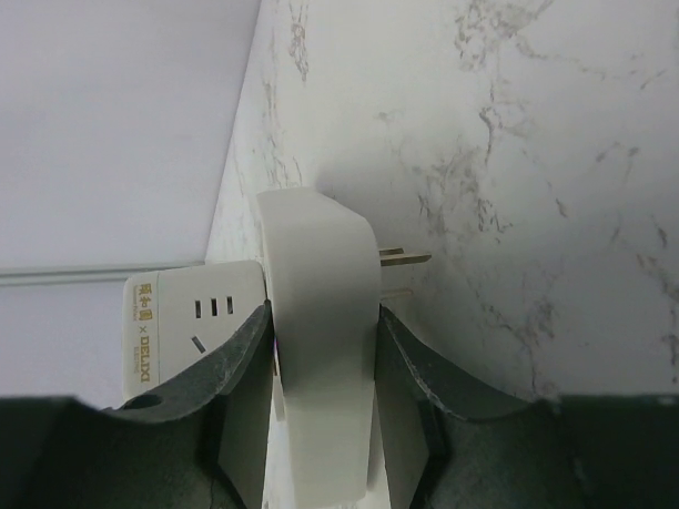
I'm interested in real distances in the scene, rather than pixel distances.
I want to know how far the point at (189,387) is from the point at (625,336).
Roughly 8 centimeters.

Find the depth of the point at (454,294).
Roughly 13 centimeters.

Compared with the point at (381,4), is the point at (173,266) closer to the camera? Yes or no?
No.

